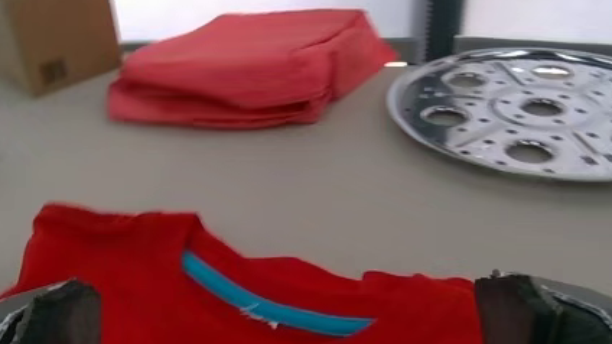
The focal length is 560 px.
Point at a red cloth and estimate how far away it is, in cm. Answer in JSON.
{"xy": [270, 68], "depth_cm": 40.8}
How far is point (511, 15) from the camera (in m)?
0.605
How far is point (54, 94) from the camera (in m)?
0.507
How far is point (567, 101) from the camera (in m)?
0.383
